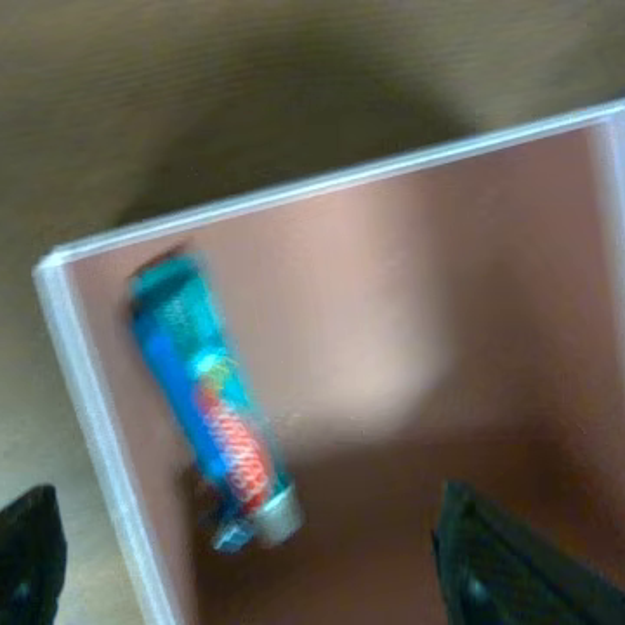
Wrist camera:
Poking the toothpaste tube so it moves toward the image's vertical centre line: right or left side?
left
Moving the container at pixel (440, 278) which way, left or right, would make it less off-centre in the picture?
left
